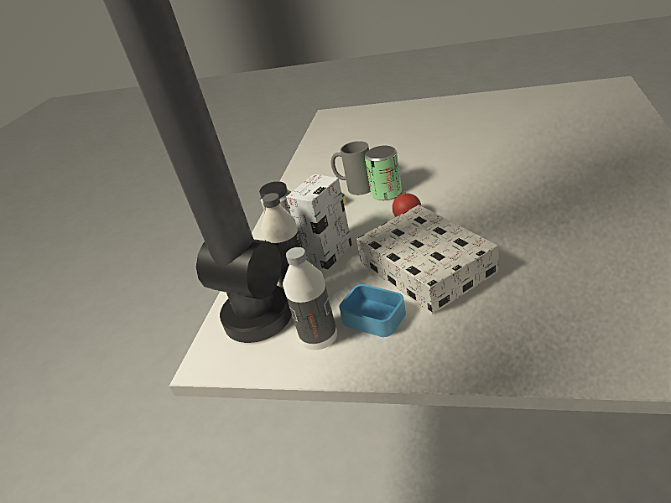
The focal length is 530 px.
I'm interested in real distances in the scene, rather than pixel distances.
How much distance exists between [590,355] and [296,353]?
45.8 cm

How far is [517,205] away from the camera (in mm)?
1141

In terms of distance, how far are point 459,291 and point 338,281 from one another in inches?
9.35

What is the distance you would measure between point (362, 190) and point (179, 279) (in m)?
1.693

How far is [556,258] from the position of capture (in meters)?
0.979

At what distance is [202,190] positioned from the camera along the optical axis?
31.14 inches

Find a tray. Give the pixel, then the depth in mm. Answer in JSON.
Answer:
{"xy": [374, 308], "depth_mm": 955}

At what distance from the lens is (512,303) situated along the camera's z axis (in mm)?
906

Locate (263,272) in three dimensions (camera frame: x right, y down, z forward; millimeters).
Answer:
(-121, 36, 897)

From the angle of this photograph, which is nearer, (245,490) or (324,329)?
(324,329)

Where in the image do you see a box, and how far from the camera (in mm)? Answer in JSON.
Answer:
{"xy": [320, 220], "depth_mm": 1022}

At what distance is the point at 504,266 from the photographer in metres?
0.989

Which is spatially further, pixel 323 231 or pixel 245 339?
pixel 323 231

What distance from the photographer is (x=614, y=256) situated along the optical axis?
3.131ft

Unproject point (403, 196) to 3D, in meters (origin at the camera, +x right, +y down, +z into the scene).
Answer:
(0.145, -0.118, 1.144)

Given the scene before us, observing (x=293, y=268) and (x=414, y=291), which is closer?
(x=293, y=268)

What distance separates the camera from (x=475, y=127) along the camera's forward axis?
1.488 metres

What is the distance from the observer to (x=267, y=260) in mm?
901

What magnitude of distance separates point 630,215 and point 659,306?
261 mm

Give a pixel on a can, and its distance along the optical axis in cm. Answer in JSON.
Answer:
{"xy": [383, 173], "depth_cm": 121.2}

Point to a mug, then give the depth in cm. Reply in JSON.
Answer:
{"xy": [354, 167], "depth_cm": 125.8}
